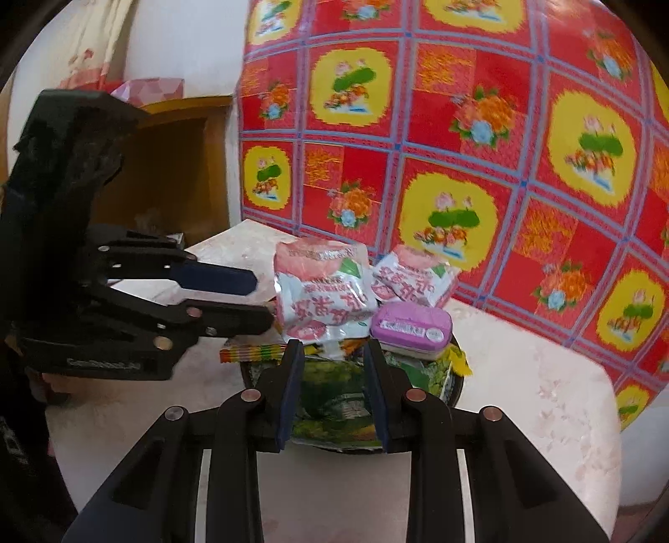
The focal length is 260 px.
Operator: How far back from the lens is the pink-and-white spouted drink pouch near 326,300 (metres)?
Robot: 0.172m.
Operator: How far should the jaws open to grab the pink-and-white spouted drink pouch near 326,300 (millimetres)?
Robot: 67mm.
